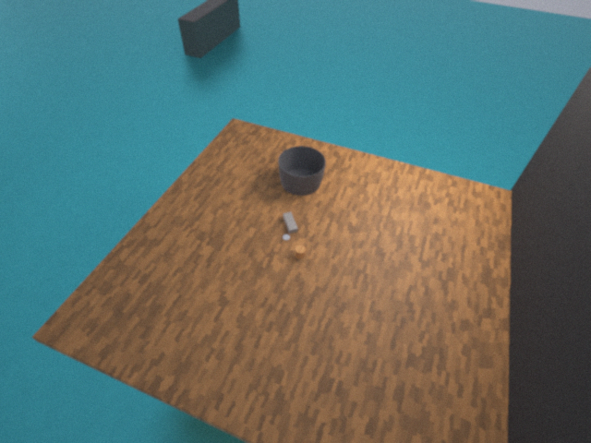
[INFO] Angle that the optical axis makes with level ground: 49°
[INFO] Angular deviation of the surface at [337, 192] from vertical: 90°
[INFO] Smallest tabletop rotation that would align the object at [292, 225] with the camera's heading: 19°
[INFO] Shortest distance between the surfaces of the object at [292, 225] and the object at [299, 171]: 87 millimetres
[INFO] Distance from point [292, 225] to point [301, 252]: 111 millimetres
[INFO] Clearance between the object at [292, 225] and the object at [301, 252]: 67 millimetres
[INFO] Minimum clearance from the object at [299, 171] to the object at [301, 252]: 219 millimetres
